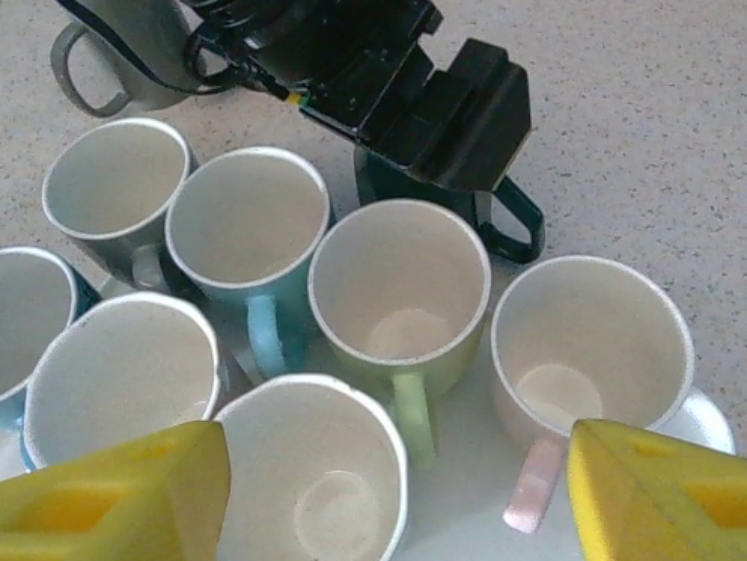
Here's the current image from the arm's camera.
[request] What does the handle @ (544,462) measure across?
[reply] I'd estimate 1.4 cm.
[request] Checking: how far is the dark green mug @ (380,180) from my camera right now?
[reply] It's 31.3 cm away.
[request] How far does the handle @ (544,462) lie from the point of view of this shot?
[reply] It's roughly 23.1 cm from the lens.
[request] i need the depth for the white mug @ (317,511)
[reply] Depth: 30.8 cm.
